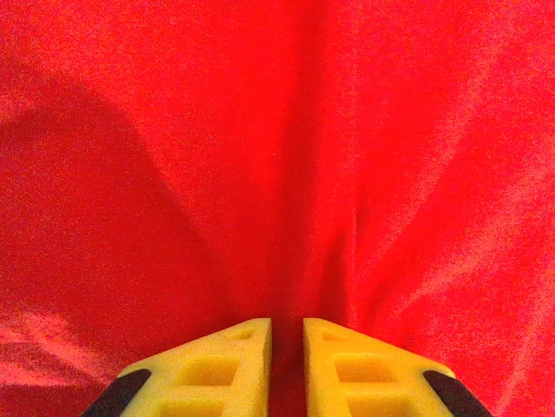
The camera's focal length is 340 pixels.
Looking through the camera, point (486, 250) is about 0.093 metres away.
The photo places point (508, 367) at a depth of 0.099 metres.
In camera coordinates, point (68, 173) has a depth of 0.081 metres.
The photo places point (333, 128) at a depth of 0.081 metres.
